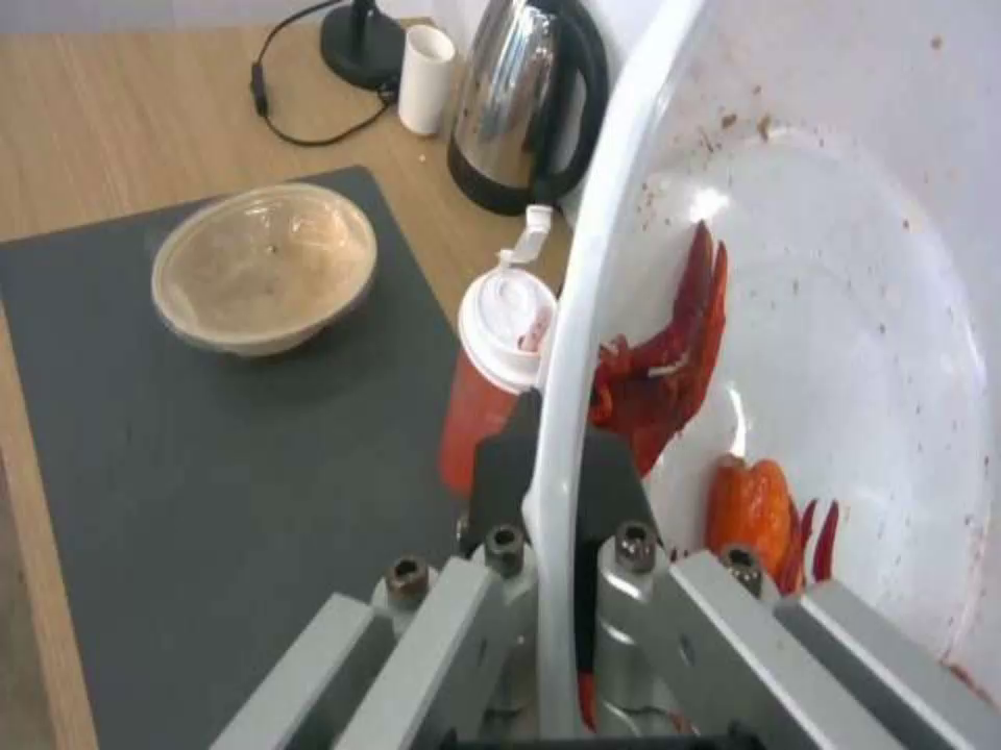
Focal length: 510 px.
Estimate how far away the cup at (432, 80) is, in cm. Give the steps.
True size ~ 6.8 cm
Opposite edges: (402, 77), (449, 83)
Apparent size = sqrt((449 - 402)**2 + (83 - 77)**2) = 47 px
Distance from the camera = focal length * true size / apparent size = 510 * 6.8 / 47 = 73.8 cm
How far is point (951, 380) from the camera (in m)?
0.18
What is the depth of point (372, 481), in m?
0.51
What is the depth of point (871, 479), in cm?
19.3
